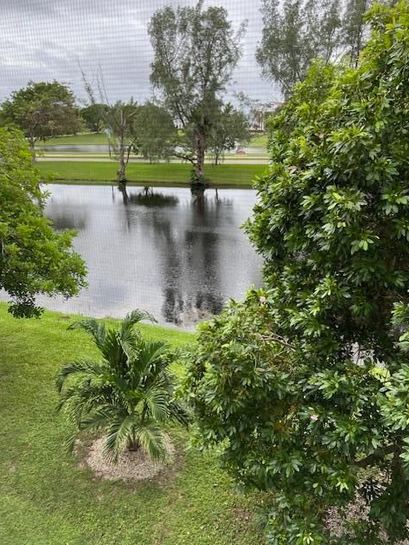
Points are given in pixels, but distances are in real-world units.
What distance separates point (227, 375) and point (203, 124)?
22.8m

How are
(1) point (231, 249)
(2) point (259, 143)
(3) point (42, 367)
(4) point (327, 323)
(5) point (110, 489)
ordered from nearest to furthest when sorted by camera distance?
(4) point (327, 323)
(5) point (110, 489)
(3) point (42, 367)
(1) point (231, 249)
(2) point (259, 143)

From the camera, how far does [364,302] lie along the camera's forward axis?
6.72 ft

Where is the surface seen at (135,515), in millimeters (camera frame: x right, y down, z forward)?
(-576, 2021, 3435)

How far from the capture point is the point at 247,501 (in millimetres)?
3559

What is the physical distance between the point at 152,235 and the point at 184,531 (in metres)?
11.8

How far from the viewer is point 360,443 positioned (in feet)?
6.65

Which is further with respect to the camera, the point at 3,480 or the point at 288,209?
the point at 3,480

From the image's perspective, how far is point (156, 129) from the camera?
22.3m

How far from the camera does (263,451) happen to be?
232 centimetres

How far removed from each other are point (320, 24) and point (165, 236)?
1365 centimetres

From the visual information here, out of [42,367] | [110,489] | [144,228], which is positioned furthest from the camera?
[144,228]

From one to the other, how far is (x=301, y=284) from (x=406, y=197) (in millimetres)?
760

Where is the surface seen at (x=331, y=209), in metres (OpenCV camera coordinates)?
(0.61, -0.30, 2.00)

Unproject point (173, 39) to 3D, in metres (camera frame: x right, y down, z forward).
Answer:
(-1.66, -12.54, 22.27)

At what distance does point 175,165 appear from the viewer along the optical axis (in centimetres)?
3147

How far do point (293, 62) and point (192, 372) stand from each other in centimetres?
2142

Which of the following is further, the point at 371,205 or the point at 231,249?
the point at 231,249

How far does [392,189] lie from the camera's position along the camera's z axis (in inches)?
75.4

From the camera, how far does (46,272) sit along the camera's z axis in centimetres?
444

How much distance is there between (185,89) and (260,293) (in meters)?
22.1

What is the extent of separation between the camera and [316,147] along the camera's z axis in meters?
2.22

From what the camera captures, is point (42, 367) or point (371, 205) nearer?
point (371, 205)
